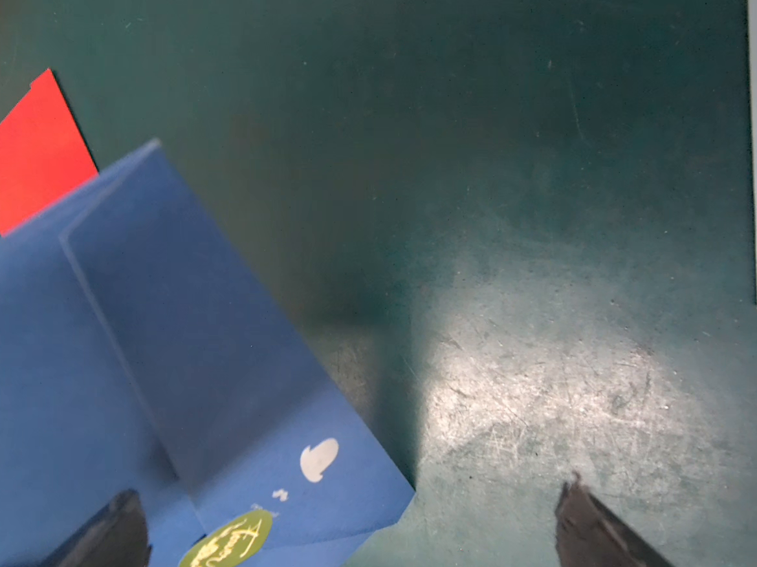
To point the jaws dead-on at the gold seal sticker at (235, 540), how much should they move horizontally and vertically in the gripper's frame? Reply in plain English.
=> The offset is 3.4 cm left and 4.3 cm down.
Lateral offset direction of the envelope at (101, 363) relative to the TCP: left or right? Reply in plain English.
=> Going by the photo, left.
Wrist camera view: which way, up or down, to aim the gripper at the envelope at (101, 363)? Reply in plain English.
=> Shift up, then it points at the envelope at (101, 363).
